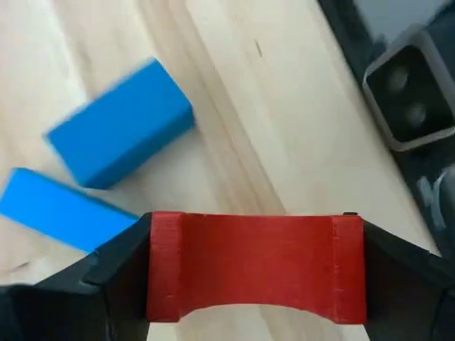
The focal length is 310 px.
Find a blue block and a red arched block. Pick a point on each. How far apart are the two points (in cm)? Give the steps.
Blue block: pixel (139, 116), depth ≈ 13.6 cm
Red arched block: pixel (281, 260), depth ≈ 8.9 cm
Offset across the image ≈ 7.4 cm
Depth offset = 13.6 - 8.9 = 4.7 cm
Distance = √(offset across the image² + depth offset²) = √(7.4² + 4.7²) = 8.8 cm
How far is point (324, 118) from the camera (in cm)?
16.7
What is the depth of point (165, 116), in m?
0.14
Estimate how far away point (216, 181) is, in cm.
16.2
